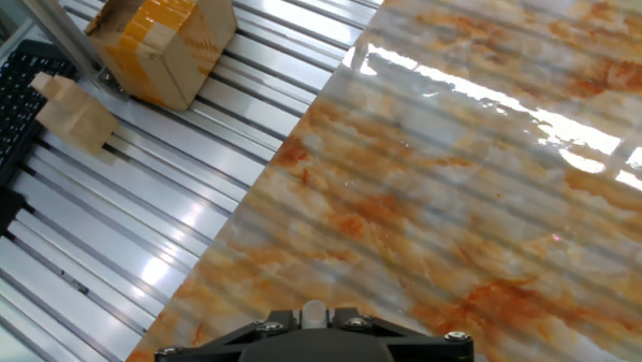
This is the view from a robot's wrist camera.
Q1. Would you say pixel (x=11, y=80) or pixel (x=37, y=332) is farther from the camera?
A1. Pixel (x=11, y=80), it's more distant.

Q2. Along the viewing direction, how far away is pixel (x=325, y=88), in millimeters?
A2. Looks like 648 mm.

Q3. Need depth of pixel (x=318, y=215) from the camera. (Unit: millimeters)
A3. About 572 mm.

